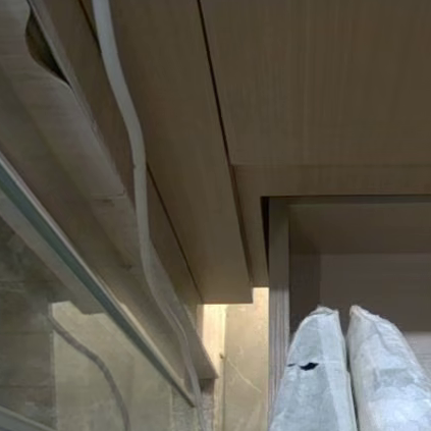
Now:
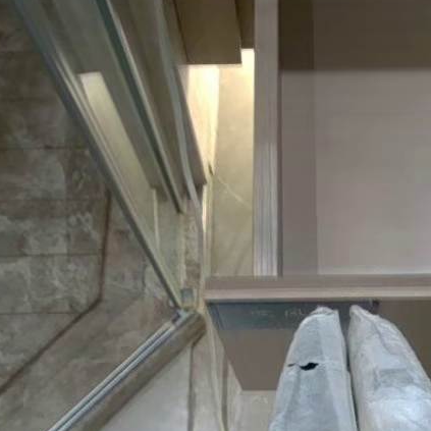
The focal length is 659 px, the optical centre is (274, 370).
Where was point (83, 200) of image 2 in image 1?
[105, 386]
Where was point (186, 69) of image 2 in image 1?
[198, 305]
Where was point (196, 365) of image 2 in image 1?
out of view
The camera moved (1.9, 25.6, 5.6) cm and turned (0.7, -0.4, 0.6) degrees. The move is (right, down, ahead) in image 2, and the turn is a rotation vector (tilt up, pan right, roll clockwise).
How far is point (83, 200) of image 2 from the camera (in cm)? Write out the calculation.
Match in image 1: (105, 386)
Lens distortion: small
Without the rotation = (105, 386) rotated by (-0.7, 0.4, -0.6) degrees = (110, 396)
Disparity in y = 396 - 200 = 196 px
Pixels from centre = 396 - 370 = 26 px
Depth = (focal length * move down - pixels from centre * move ahead) / disparity = (659 * 25.6 - 26 * 5.6) / 196 = (16870.4 - 145.6) / 196 = 16724.8 / 196 = 85.3 cm
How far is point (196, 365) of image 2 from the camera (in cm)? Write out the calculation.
Match in image 1: out of view, so can't triangulate
Depth ≈ 82.1 cm
